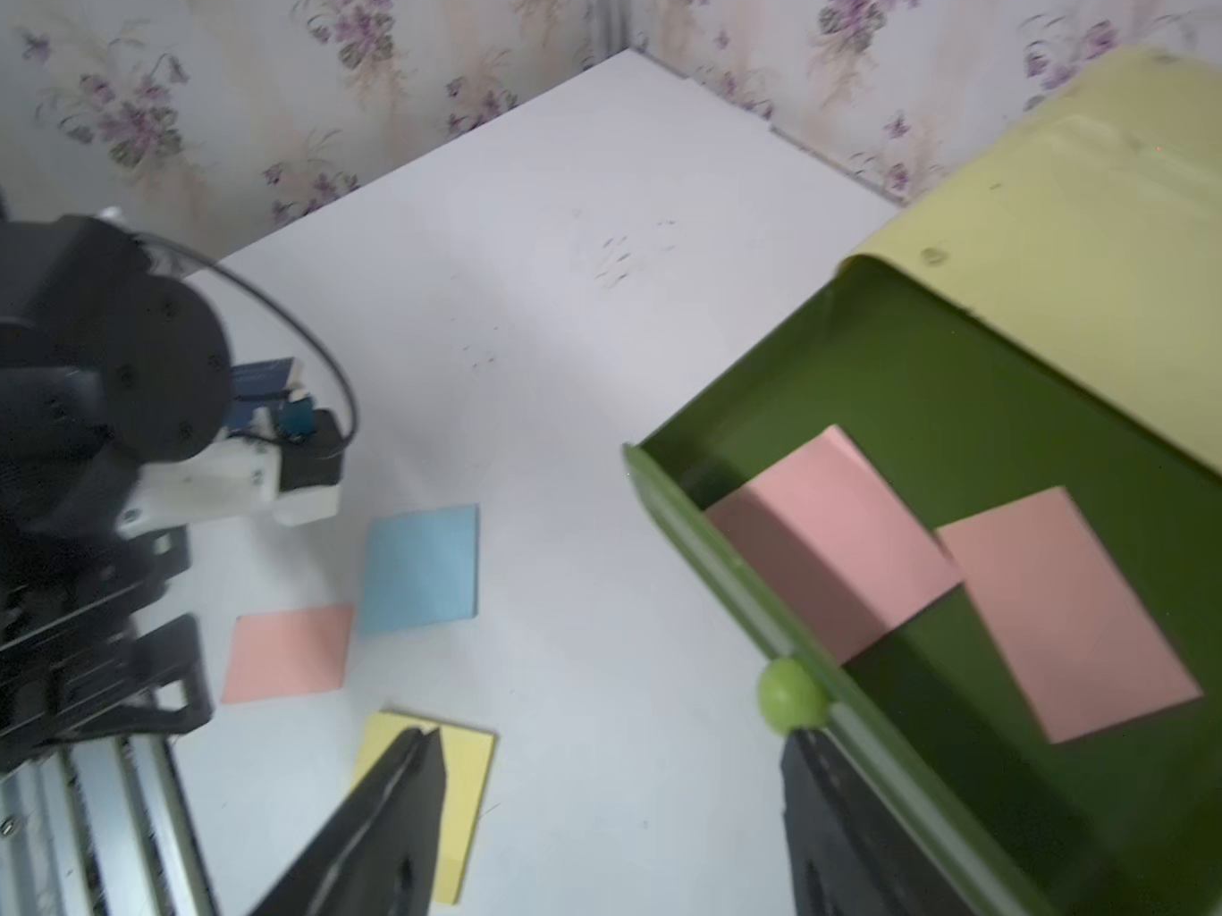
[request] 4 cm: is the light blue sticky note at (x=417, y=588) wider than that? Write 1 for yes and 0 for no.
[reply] 1
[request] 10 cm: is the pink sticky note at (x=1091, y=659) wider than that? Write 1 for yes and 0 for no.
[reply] 0
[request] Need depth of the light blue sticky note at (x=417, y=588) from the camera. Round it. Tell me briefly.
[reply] Approximately 41 cm.
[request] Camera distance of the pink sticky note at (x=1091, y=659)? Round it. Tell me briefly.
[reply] I'd estimate 21 cm.
